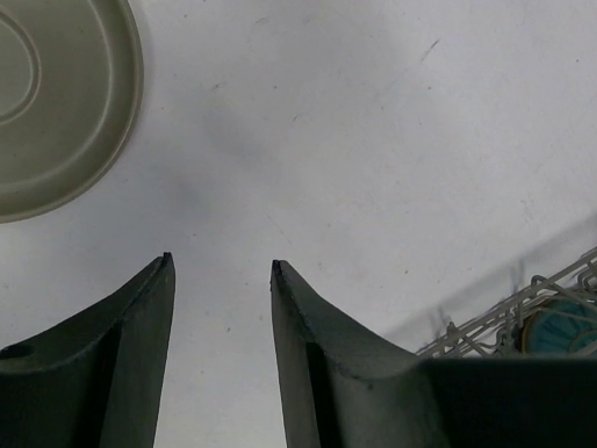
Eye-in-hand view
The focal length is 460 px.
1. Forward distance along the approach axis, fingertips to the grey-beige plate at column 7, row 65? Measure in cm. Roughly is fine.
10 centimeters along the approach axis.
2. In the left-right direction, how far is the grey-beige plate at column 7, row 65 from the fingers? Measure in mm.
It's 99 millimeters to the left.
